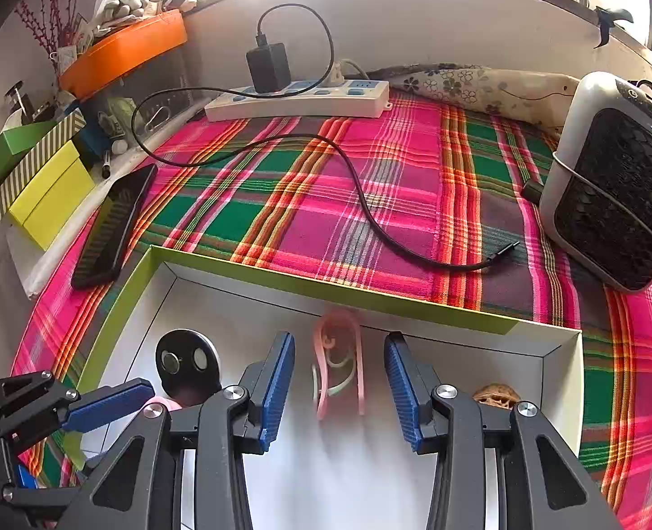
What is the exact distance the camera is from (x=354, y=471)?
98 millimetres

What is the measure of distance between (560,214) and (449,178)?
3.78 inches

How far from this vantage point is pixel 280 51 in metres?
0.276

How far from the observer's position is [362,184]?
0.206m

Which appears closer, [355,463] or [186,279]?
[355,463]

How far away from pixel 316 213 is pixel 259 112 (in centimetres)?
21.9

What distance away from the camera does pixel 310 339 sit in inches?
5.43

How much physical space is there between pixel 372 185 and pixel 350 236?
56mm

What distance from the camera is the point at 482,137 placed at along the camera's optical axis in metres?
0.242

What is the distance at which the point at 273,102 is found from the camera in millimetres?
299

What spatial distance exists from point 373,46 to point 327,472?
460 millimetres

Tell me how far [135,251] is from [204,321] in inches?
4.65

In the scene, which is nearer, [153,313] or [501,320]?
[501,320]

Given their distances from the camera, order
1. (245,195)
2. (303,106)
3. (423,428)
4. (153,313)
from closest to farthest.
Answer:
(423,428) < (153,313) < (245,195) < (303,106)

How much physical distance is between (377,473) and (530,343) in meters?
0.094

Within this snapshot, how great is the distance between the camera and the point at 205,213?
213 mm

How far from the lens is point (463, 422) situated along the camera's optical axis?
0.061 m

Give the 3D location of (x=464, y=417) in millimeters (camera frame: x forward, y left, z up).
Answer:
(63, -39, -43)

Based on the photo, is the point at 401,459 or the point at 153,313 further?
the point at 153,313

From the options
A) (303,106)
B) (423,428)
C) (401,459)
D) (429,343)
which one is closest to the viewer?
(423,428)

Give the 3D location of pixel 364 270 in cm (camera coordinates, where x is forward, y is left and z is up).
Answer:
(16.0, -2.2, -0.3)

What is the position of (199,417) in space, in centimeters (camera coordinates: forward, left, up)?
(6.7, 3.8, -4.4)

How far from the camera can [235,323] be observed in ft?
0.490
